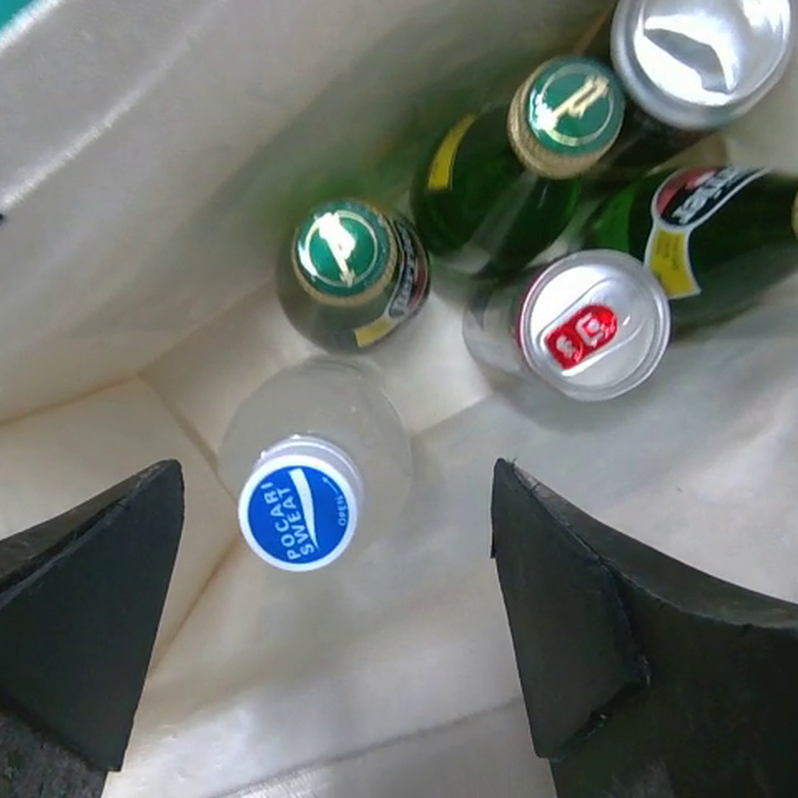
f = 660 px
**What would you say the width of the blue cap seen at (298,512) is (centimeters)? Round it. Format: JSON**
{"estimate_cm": 3}

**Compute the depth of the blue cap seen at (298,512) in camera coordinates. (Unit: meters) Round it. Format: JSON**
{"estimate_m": 0.16}

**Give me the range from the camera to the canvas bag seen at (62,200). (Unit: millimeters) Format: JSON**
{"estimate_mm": 138}

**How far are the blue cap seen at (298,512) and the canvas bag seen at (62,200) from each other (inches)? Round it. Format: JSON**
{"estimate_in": 3}

